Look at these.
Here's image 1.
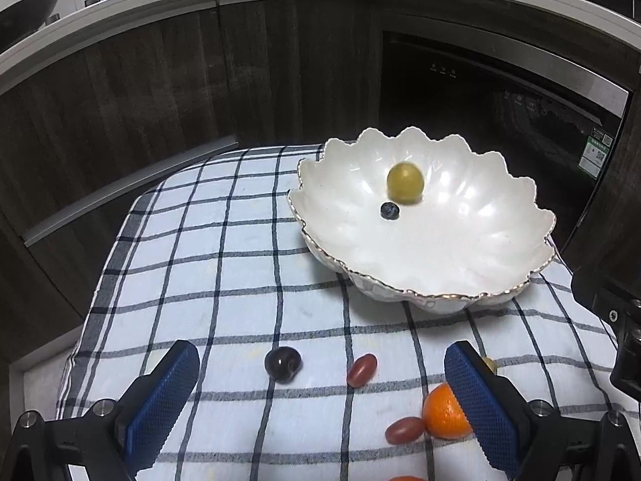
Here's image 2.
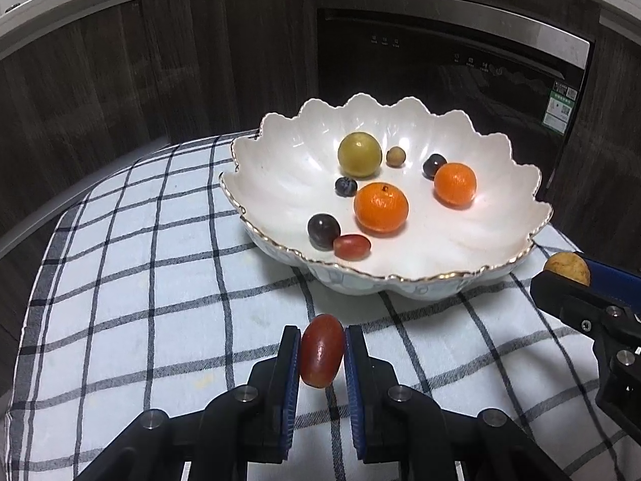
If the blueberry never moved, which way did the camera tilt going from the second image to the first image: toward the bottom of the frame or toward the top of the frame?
toward the top of the frame

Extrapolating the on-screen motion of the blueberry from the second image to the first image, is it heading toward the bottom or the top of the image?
the bottom

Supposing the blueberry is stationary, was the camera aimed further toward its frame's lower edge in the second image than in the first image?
yes

